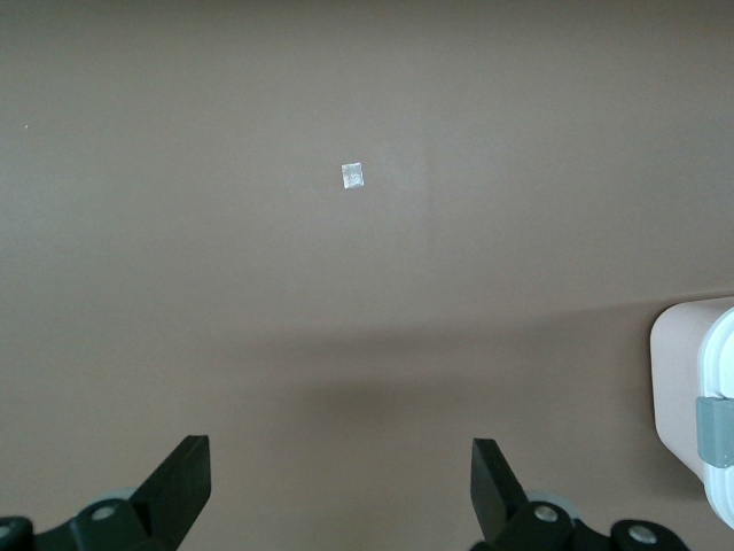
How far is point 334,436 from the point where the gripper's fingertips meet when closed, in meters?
0.445

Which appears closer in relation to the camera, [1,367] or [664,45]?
[664,45]

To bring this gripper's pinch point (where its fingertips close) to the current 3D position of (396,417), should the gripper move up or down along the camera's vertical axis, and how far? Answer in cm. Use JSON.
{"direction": "down", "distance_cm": 11.5}

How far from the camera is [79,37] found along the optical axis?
0.540 meters

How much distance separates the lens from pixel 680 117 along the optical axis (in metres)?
0.523

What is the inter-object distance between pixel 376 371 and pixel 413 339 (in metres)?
0.063

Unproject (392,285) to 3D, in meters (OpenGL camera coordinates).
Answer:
(0.028, -0.006, -0.557)

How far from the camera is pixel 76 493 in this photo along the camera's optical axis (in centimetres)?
60.3

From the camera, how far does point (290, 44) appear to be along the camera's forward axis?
53.0cm

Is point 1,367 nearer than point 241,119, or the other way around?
point 241,119

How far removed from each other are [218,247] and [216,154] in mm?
115

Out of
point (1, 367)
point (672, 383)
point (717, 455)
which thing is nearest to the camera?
point (717, 455)

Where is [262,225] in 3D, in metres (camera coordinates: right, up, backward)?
(-0.135, 0.069, -0.555)

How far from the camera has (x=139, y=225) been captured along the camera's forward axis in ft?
1.843

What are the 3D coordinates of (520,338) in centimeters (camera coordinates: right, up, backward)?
(18.8, -7.2, -55.9)

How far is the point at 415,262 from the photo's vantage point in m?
0.553

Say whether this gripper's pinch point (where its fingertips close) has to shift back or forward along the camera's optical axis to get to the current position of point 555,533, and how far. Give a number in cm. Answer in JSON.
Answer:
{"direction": "back", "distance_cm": 6.6}

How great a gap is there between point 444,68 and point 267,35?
0.216m

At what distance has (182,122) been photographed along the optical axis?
21.46 inches

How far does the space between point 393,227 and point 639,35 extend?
1.190ft

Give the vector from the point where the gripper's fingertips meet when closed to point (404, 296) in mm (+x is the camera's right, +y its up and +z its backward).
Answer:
(52, 42, -394)

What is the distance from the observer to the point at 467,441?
57.6 centimetres

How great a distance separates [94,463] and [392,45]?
2.189 ft

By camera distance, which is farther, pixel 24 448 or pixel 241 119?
pixel 24 448

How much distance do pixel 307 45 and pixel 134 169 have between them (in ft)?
0.865

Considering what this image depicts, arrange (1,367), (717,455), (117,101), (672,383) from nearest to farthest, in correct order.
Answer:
(717,455), (672,383), (117,101), (1,367)

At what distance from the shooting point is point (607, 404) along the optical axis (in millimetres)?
563
